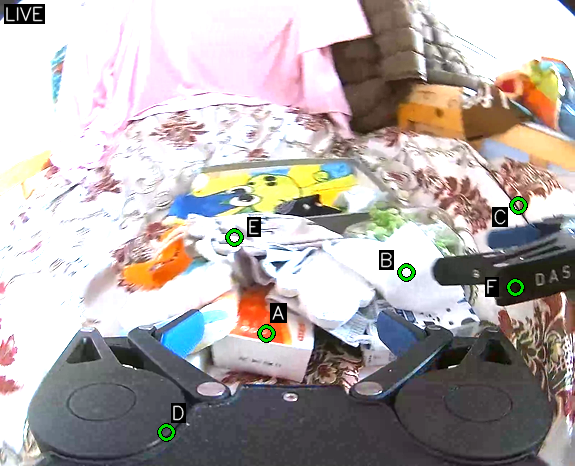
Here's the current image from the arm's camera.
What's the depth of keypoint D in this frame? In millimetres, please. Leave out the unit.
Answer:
41
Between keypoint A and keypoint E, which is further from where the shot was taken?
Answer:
keypoint E
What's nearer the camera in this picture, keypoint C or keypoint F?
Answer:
keypoint F
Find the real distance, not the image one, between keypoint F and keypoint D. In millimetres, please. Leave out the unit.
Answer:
156
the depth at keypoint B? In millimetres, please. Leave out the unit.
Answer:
215
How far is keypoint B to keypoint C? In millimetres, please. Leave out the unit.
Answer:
284
